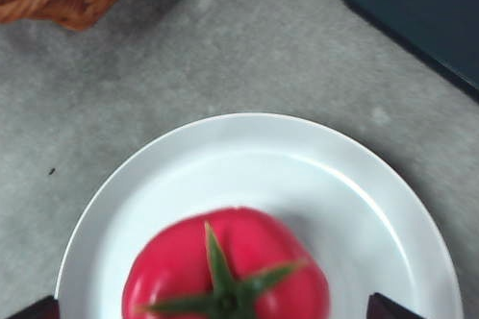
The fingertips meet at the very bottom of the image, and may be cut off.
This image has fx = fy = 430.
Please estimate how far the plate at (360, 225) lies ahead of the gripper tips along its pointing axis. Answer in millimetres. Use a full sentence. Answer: Ignoring sideways offset, the plate at (360, 225) is ahead of the fingertips along the gripper's axis by 80 mm.
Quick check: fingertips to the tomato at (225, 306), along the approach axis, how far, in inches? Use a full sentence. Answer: The forward distance from the fingertips along the tool axis to the tomato at (225, 306) is 1.0 in.
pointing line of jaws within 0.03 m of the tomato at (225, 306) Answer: yes
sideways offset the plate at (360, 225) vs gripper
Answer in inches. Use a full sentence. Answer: The sideways correction needed to align the end effector with the plate at (360, 225) is 2.6 in to the right.
